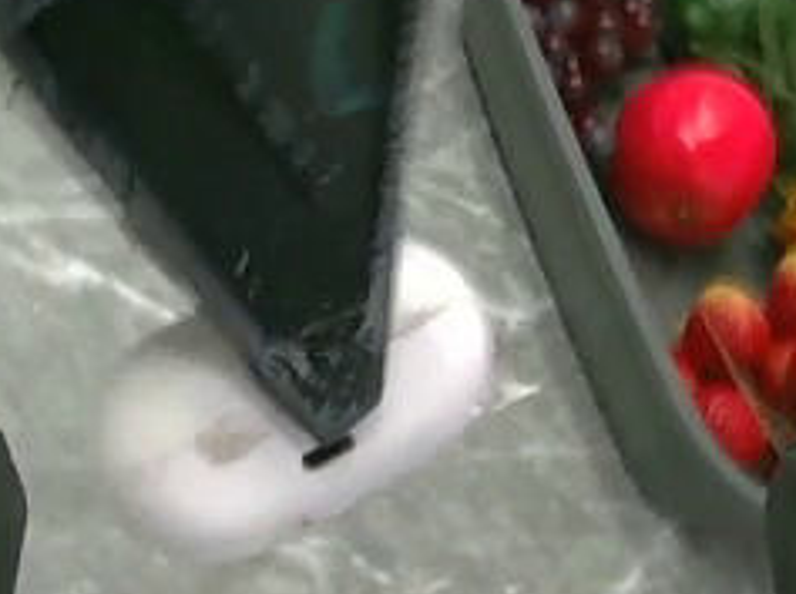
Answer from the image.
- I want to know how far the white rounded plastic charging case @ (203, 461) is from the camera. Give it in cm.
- Depth: 20.0 cm.
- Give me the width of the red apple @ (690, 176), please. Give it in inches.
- Somewhere near 3.0 in.
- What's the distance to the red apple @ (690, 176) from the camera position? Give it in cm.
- About 60.3 cm.
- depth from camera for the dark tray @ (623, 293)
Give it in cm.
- Roughly 54.0 cm from the viewpoint.
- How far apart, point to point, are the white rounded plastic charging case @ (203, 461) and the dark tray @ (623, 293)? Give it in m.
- 0.359 m
